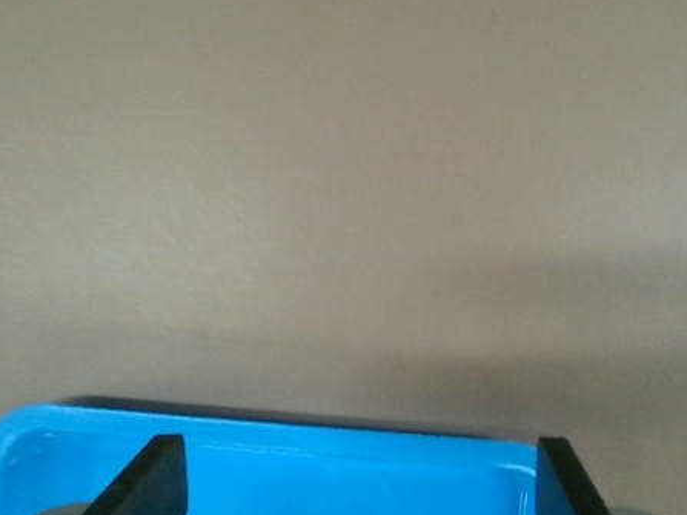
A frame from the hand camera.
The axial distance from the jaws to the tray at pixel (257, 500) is 0.18 m.
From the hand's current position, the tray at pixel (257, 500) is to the left.
